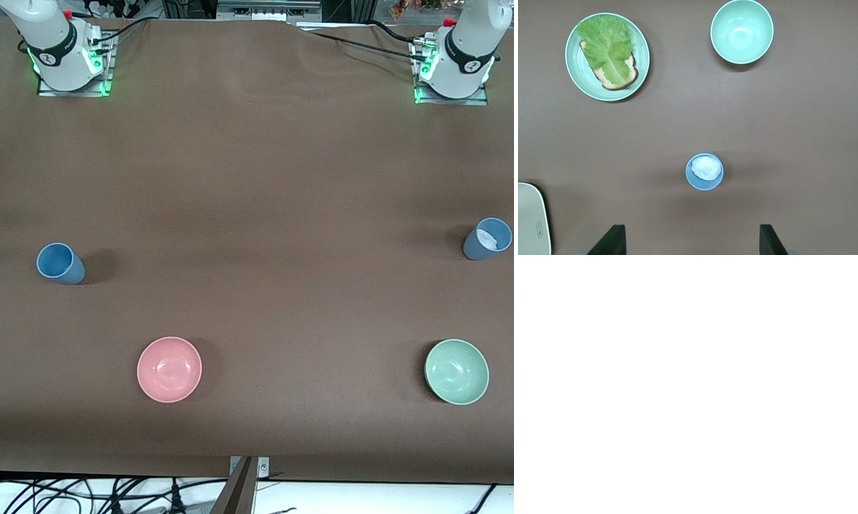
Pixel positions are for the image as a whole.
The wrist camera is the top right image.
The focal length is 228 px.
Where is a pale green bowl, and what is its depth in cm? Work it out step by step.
Location: (741, 31)
Edges: (710, 32), (773, 32)
Span in the image = 773 - 710 = 63 px
Real span ~ 13.7 cm
Depth = focal length * real span / span in the image = 228 * 13.7 / 63 = 49.6 cm
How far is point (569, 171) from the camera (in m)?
0.588
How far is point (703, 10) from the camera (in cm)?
53.3
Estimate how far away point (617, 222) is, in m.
0.601
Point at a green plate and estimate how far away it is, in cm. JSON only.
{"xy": [576, 65], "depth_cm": 54.3}
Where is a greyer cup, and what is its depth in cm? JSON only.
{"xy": [705, 172], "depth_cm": 55.0}
